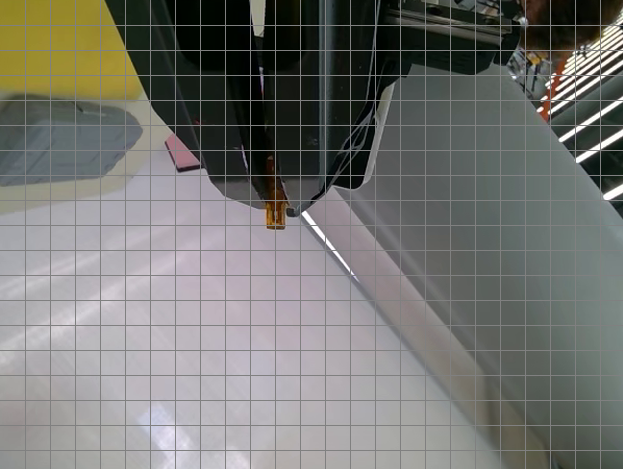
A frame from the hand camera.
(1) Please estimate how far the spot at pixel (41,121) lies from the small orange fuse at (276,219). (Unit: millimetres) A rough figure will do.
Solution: 485 millimetres
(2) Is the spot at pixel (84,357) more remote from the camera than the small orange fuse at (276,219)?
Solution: yes
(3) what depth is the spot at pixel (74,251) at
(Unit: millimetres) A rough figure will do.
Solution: 769 millimetres
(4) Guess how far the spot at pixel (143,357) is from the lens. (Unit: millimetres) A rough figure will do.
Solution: 759 millimetres
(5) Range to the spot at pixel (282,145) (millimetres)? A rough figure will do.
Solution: 67 millimetres
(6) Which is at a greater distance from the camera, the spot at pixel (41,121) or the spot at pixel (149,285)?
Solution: the spot at pixel (149,285)
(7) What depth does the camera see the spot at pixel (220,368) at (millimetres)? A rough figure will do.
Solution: 869 millimetres
